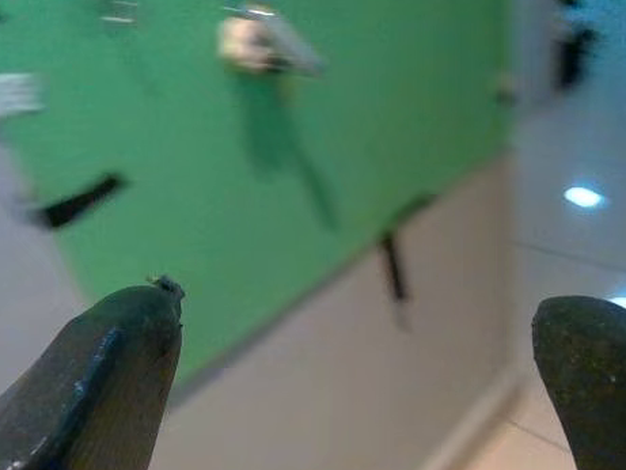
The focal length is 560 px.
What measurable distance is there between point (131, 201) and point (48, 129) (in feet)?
0.223

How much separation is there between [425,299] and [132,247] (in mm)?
395

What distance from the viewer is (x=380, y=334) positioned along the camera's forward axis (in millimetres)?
610

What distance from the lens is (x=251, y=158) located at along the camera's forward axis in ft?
1.385

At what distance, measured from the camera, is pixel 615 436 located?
7.5 cm

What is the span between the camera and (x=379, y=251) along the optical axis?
1.852 feet

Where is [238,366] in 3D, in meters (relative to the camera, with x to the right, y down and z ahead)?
(-0.065, 0.113, 0.467)

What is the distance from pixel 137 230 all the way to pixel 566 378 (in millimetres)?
329

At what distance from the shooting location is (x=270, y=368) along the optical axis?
0.497 m

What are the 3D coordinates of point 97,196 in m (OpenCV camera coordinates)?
(-0.138, -0.024, 0.350)

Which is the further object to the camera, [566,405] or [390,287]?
[390,287]

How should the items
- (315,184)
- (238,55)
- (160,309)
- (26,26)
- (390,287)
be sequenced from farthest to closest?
1. (390,287)
2. (315,184)
3. (238,55)
4. (26,26)
5. (160,309)

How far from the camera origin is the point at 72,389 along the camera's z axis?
0.063 meters

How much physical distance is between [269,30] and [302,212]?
152 millimetres

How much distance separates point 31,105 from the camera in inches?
12.32

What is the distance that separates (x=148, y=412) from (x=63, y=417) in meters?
0.022

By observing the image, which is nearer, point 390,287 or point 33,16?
point 33,16

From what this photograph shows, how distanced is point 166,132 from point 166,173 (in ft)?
0.090

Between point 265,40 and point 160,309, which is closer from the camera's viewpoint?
point 160,309

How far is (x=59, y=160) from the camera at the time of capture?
0.329m

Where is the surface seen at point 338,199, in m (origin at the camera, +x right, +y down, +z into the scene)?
(0.023, -0.032, 0.500)

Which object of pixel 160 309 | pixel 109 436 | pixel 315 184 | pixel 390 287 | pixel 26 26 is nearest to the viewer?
pixel 109 436

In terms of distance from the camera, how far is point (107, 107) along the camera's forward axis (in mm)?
341
